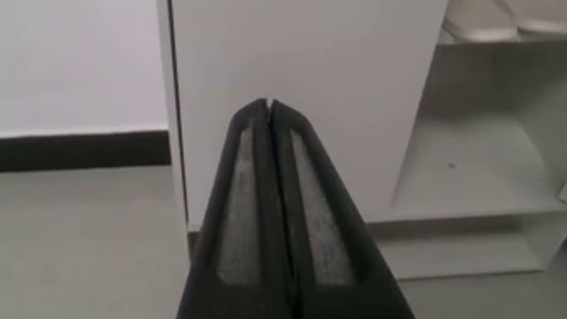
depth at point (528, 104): 28 inches
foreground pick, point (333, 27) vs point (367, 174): Point (333, 27)
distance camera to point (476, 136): 27 inches
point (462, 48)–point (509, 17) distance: 10 inches
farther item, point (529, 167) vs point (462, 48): Point (462, 48)
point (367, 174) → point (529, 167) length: 9 inches
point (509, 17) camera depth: 21 inches
